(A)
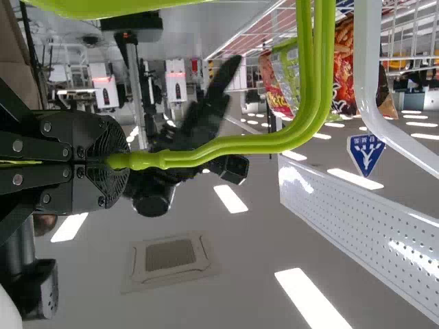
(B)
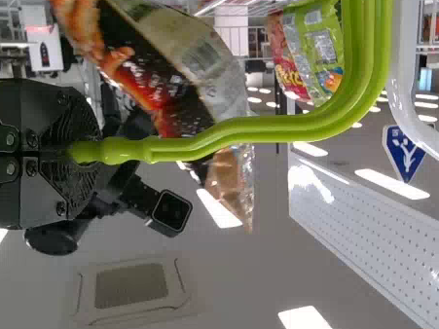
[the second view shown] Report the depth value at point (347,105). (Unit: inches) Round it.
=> 7
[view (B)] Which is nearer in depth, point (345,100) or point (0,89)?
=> point (0,89)
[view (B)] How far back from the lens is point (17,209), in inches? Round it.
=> 6
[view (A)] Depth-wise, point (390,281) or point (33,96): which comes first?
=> point (390,281)
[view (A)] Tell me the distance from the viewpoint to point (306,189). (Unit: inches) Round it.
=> 33
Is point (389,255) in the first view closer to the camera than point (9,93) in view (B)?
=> no
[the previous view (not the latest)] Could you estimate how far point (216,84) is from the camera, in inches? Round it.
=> 16
